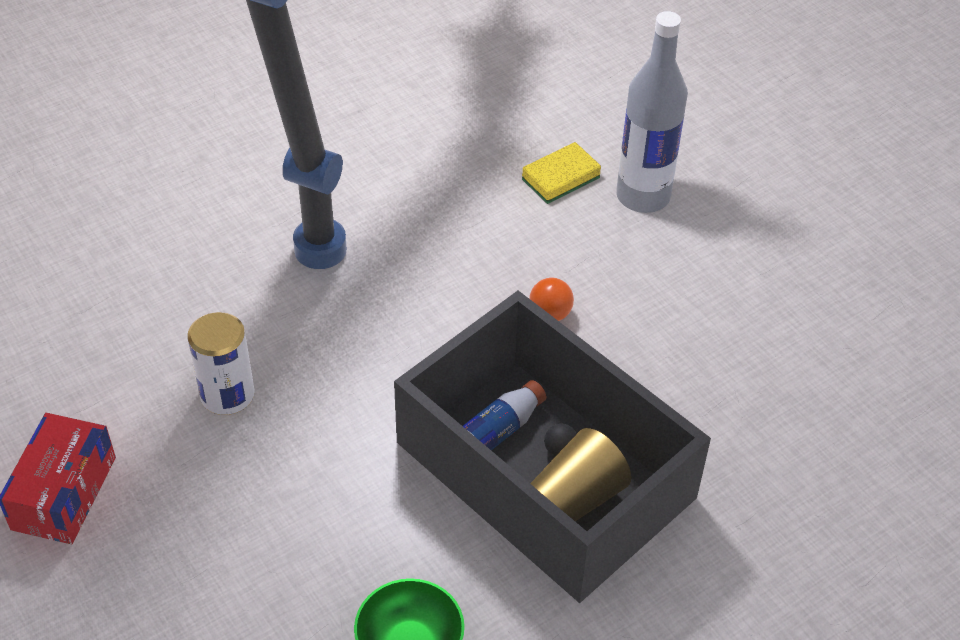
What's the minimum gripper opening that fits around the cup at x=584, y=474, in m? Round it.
0.1 metres
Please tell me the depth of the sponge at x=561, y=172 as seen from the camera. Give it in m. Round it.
2.0 metres
